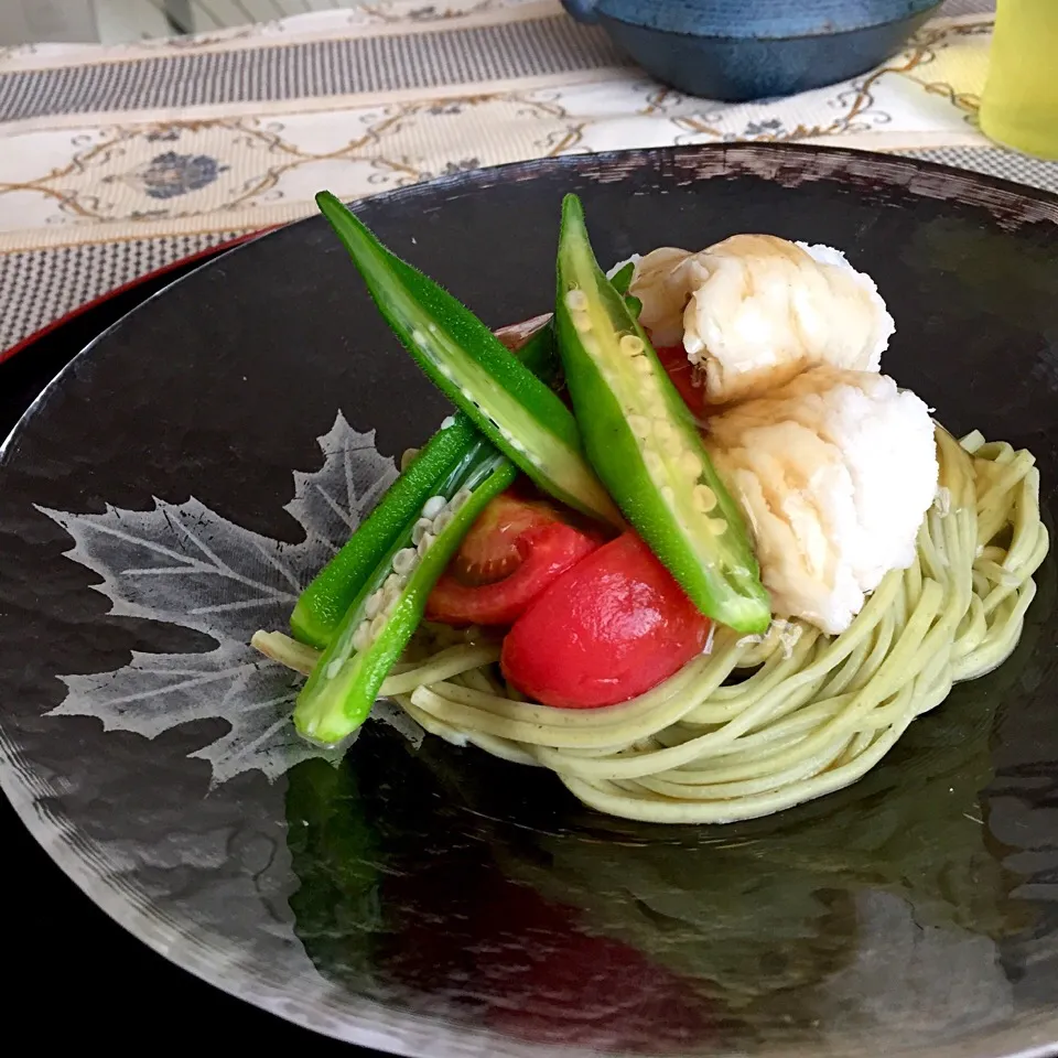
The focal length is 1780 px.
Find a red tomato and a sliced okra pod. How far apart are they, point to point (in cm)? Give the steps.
Red tomato: pixel (604, 629), depth ~ 29.9 cm
Sliced okra pod: pixel (650, 440), depth ~ 29.8 cm
Difference across the image ~ 3.3 cm
Depth difference = 29.9 - 29.8 = 0.1 cm
Distance = sqrt(difference across the image**2 + depth difference**2) = sqrt(3.3**2 + 0.1**2) = 3.3 cm
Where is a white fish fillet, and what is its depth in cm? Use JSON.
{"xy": [762, 312], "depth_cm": 31.5}
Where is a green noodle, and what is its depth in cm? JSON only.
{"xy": [780, 671], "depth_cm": 32.1}
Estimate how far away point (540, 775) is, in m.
0.315
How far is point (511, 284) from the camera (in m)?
0.400
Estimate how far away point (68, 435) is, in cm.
35.3
